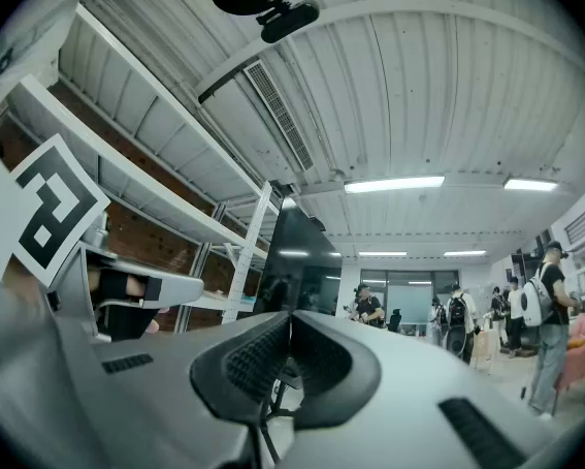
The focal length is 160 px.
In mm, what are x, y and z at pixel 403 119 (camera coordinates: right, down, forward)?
(1162, -1201, 1205)

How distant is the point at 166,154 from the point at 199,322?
1557 millimetres

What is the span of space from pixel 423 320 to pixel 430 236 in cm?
274.2

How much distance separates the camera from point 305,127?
1.605m

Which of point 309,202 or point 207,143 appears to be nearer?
point 207,143

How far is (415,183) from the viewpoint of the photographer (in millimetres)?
1483

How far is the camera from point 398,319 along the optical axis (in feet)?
11.531

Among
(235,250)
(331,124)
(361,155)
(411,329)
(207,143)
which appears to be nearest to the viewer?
(207,143)

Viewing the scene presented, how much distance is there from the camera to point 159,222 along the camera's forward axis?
3.211ft

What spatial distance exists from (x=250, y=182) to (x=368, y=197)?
215.9cm

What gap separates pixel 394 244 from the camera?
3506mm

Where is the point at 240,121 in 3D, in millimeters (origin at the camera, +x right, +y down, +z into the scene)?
(-511, -1134, 1321)

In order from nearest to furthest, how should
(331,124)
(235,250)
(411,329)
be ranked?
(235,250), (331,124), (411,329)

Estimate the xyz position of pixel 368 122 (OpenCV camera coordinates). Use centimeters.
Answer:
(81.8, -119.9, 136.9)

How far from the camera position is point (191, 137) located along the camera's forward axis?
767 millimetres

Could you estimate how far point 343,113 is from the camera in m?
1.358

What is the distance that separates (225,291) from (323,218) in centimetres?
250.7

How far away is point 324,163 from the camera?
2.049 metres

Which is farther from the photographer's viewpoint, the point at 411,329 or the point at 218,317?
the point at 411,329

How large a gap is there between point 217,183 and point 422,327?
610.2cm

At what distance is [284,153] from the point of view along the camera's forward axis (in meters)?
1.715

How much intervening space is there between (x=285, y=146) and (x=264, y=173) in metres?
0.483
